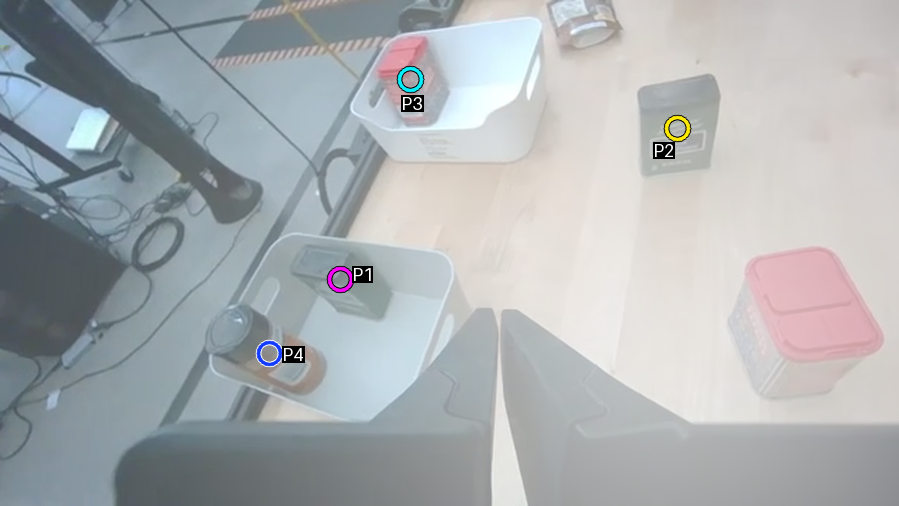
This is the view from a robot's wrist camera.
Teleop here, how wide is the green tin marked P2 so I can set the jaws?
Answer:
0.059 m
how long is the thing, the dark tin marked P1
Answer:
0.092 m
